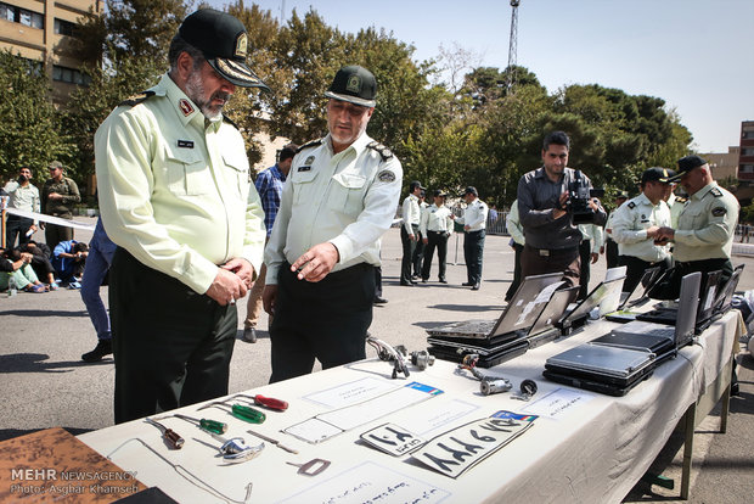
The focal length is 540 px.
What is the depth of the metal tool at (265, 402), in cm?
162.3
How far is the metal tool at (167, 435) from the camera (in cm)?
134.5
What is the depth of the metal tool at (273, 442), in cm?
139.6
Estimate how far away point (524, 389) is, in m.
1.831
